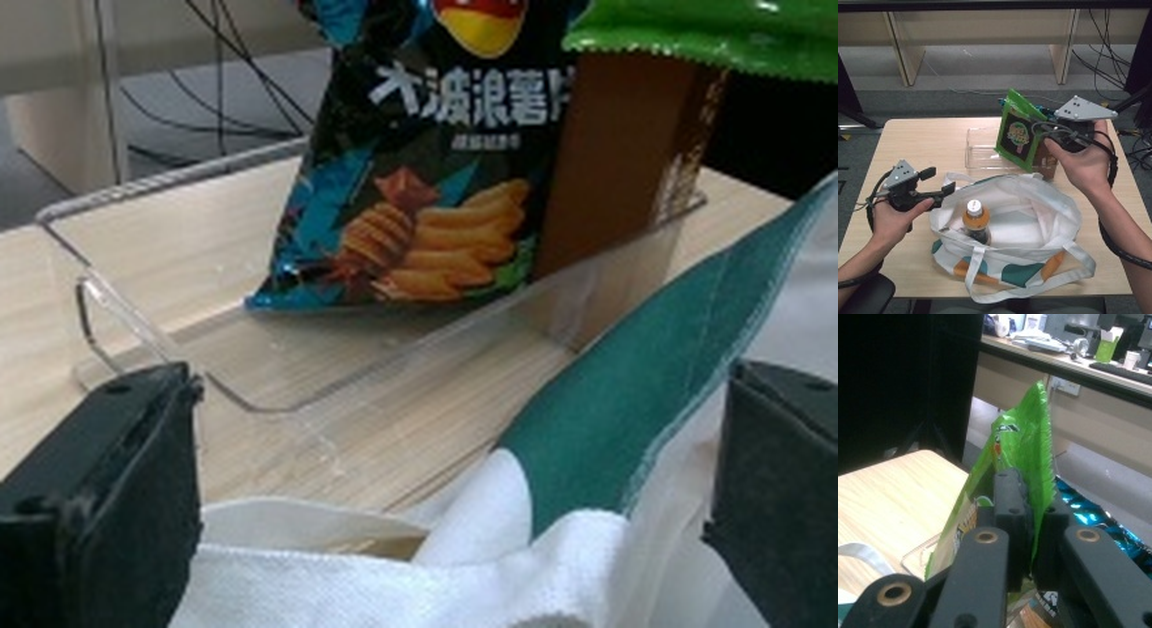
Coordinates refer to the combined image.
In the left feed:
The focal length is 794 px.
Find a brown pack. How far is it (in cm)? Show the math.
Pixel: (610, 154)
Opposite edges: (560, 157), (695, 187)
Apparent size = √((695 − 560)² + (187 − 157)²) = 138 px
Actual size ≈ 6.0 cm
Depth = focal length × actual size / apparent size = 794 × 6.0 / 138 = 34.5 cm
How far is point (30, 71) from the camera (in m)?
1.467
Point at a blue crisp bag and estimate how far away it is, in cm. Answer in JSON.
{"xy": [428, 118], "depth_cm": 32.0}
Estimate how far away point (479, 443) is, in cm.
33.4
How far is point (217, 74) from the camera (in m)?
1.957
